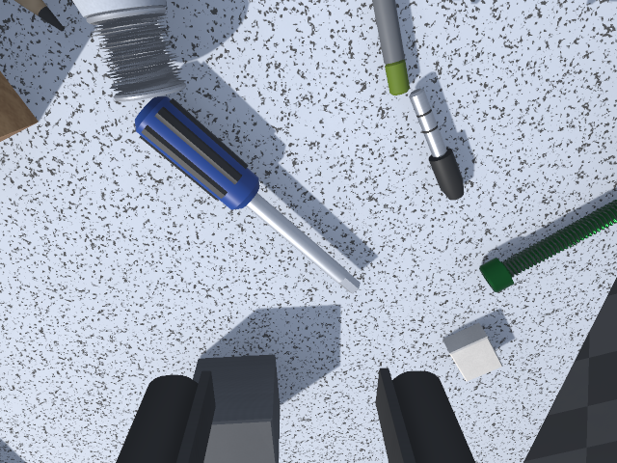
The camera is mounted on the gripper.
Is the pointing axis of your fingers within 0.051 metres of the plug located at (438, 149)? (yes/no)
No
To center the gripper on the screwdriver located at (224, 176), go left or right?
Left, I think.
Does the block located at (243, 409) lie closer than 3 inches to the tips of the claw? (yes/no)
No
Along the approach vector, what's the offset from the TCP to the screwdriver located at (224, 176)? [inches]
Around 3.3 inches to go.
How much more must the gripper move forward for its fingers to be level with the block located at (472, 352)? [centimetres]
Estimated 9.5 centimetres.
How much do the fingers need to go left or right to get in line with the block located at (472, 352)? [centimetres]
Best guess: 9.6 centimetres right.
